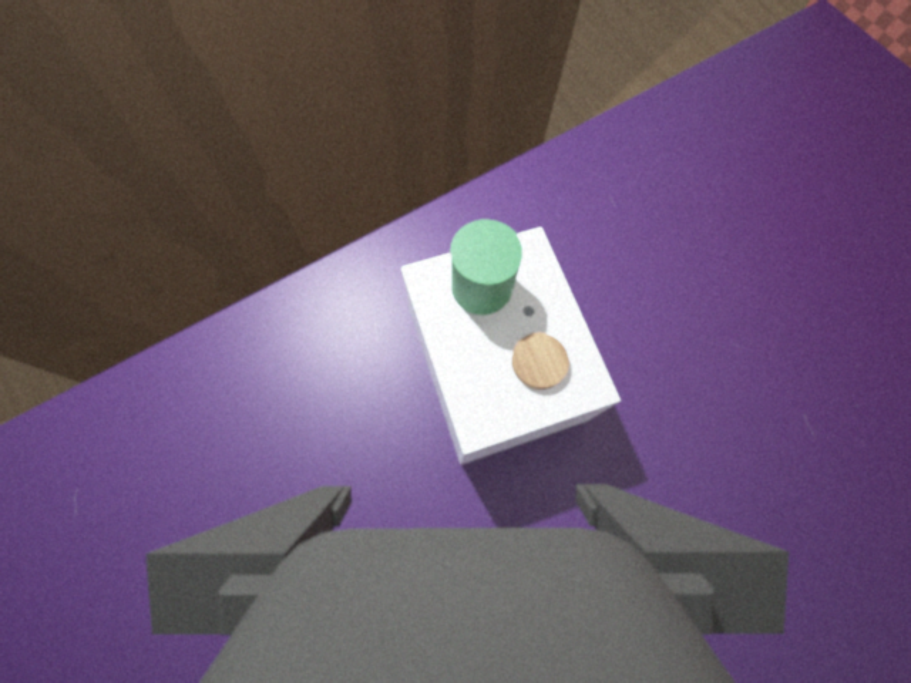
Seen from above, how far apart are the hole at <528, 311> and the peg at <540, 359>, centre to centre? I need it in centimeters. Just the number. 3
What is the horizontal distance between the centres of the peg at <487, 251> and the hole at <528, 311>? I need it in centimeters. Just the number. 3
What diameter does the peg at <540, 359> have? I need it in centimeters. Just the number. 3
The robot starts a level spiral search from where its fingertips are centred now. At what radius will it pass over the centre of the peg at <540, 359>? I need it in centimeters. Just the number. 9
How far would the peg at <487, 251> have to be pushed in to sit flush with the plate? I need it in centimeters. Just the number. 4
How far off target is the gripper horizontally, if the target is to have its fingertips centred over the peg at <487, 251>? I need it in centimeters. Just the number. 13
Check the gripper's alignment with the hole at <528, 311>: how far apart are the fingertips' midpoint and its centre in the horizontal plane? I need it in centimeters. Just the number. 12
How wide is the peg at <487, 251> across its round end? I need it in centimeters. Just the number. 4
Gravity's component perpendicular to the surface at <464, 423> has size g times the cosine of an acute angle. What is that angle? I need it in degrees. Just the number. 1
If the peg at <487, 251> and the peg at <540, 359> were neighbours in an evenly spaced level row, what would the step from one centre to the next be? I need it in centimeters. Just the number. 6
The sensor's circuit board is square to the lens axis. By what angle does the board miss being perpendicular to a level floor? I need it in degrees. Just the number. 71
